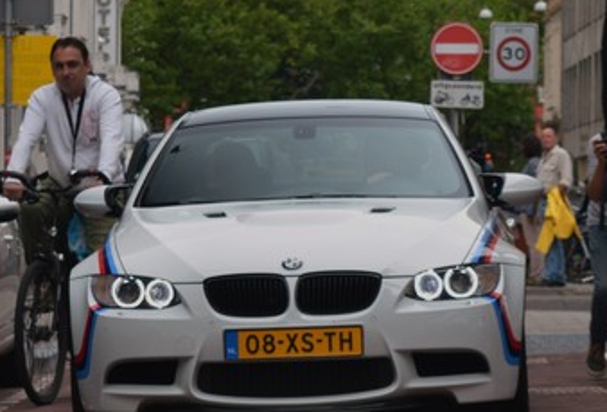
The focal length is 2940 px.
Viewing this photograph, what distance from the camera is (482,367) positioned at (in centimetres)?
1232

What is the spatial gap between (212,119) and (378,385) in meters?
2.44

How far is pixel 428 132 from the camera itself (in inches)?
555

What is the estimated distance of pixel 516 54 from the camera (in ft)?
106

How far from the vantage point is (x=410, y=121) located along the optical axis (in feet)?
46.5

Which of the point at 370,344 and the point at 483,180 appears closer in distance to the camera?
the point at 370,344

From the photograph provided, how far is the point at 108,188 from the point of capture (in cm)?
1410

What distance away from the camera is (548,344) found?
21.7 m

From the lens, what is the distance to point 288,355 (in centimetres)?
1205

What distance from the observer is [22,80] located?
97.0 ft

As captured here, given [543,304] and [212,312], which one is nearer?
[212,312]

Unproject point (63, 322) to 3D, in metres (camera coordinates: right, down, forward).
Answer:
(-1.25, 0.61, 15.34)

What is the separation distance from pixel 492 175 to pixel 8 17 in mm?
13319

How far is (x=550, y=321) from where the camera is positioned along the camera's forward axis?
25648 millimetres

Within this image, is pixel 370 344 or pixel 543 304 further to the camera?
pixel 543 304

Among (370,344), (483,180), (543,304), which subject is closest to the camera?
(370,344)

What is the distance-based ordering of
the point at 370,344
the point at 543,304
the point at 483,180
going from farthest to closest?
the point at 543,304
the point at 483,180
the point at 370,344

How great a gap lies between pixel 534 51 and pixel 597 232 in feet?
47.4

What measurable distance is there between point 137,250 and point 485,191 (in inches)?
83.9

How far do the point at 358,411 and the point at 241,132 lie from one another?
218cm

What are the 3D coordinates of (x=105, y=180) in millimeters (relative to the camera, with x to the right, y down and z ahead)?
(-1065, -135, 15757)

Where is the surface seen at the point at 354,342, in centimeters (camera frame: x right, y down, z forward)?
(21, 56, 1208)

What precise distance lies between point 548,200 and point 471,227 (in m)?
19.6
